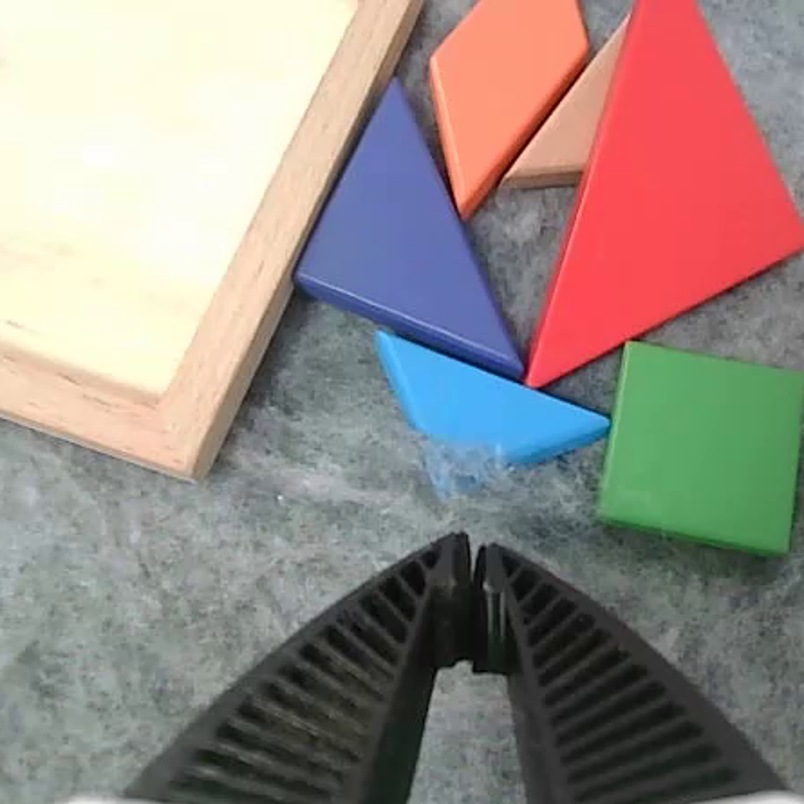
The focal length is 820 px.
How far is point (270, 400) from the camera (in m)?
0.157
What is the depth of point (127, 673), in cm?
14.2
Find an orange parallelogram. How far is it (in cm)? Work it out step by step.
Position in the image: (503, 85)
Edge pixels: (440, 46), (540, 123)
Apparent size = √((540 - 440)² + (123 - 46)²) = 126 px
Actual size ≈ 2.7 cm
Depth = focal length × actual size / apparent size = 820 × 2.7 / 126 = 17.6 cm
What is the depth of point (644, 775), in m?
0.084
